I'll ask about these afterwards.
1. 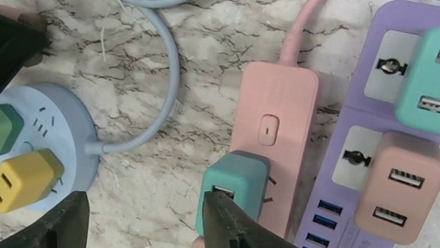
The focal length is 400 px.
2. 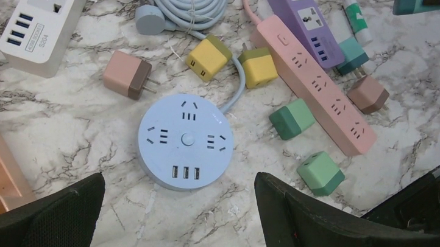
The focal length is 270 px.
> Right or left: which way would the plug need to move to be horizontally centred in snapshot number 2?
Right.
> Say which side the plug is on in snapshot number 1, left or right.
Right.
